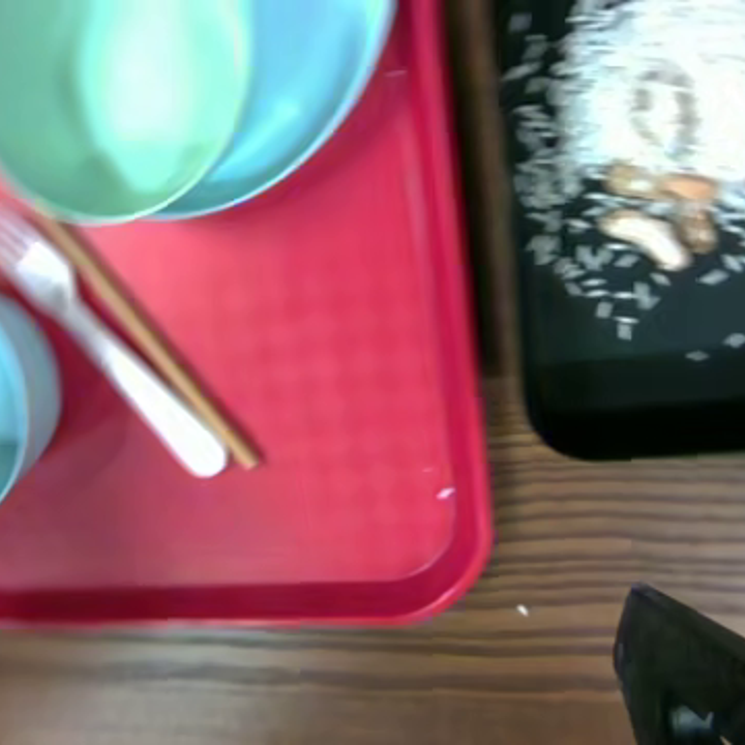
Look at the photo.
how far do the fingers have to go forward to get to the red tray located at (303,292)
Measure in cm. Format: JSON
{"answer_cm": 20.9}

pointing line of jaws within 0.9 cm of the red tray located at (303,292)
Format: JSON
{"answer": false}

